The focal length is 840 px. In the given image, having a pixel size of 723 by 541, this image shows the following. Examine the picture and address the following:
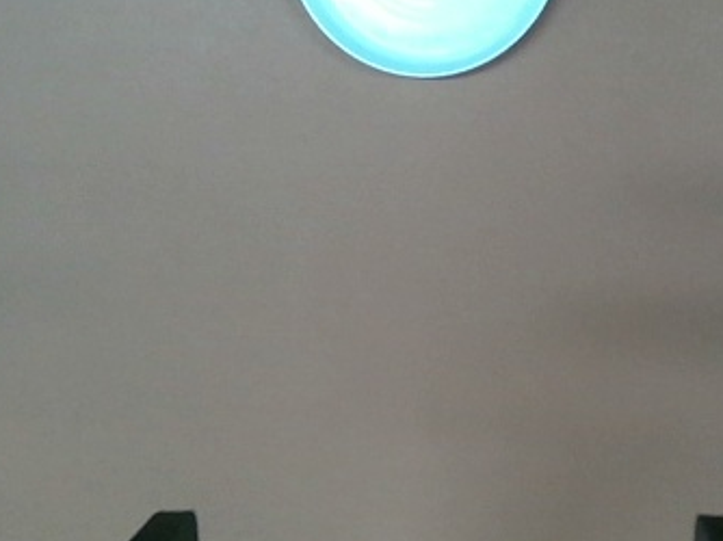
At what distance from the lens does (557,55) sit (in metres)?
0.566

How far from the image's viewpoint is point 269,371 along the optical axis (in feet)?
2.172

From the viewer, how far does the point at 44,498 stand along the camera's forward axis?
725 mm

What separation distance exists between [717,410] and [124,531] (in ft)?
1.578

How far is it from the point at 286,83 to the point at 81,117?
0.154m

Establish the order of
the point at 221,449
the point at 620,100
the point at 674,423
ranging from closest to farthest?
1. the point at 620,100
2. the point at 674,423
3. the point at 221,449

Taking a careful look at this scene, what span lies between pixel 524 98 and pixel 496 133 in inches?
1.24

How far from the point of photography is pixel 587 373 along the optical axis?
615 millimetres

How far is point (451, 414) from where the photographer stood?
0.643 metres

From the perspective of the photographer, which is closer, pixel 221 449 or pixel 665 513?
pixel 665 513

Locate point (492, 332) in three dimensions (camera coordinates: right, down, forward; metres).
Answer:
(0.098, 0.046, 0.622)

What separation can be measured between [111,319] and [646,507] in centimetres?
43.6

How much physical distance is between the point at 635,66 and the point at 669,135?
0.179 ft

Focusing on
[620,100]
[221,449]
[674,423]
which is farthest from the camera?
[221,449]

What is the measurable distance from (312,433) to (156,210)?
0.205m

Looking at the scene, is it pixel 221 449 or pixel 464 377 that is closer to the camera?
pixel 464 377

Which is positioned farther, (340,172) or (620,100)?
(340,172)

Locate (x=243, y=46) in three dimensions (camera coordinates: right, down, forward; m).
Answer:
(-0.081, -0.158, 0.606)

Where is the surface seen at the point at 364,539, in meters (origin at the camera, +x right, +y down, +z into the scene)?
(0.005, 0.214, 0.682)

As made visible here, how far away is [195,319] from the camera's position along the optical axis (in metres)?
0.663

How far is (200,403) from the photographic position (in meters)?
0.679

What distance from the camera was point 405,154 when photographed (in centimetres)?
60.3

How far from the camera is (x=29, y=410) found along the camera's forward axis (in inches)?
27.86
